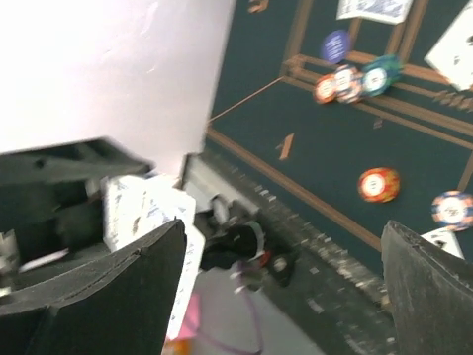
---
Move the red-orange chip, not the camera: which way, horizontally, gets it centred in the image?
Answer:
left
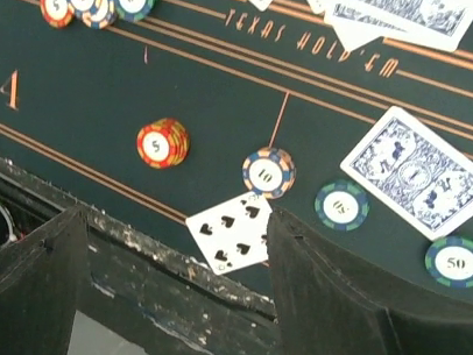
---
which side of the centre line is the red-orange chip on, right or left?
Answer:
left
